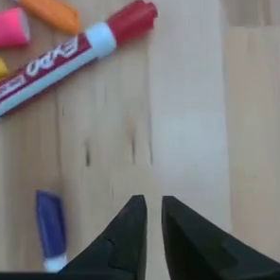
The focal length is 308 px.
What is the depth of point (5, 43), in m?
0.17
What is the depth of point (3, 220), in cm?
17.8
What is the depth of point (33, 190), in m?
0.18
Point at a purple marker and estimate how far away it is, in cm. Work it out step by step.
Pixel: (50, 229)
Edge pixels: (39, 231), (64, 228)
Size in pixels = sqrt((64 - 39)^2 + (231 - 228)^2) = 25 px
Actual size: about 1.4 cm
Distance from the camera = focal length * actual size / size in pixels = 308 * 1.4 / 25 = 17.2 cm
